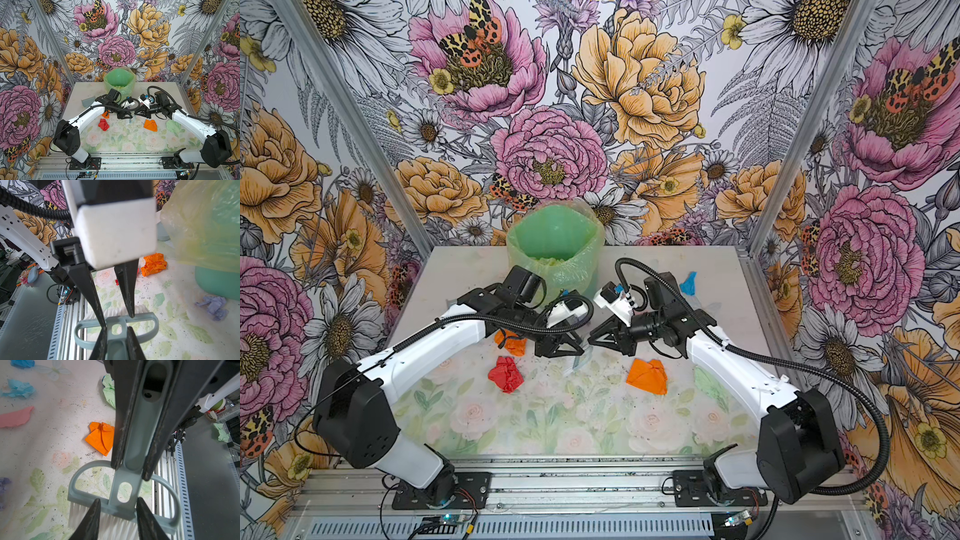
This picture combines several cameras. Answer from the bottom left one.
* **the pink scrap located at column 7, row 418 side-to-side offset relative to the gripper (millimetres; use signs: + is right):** -277
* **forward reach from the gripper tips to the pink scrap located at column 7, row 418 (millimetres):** 197
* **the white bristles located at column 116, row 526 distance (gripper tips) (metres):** 0.02
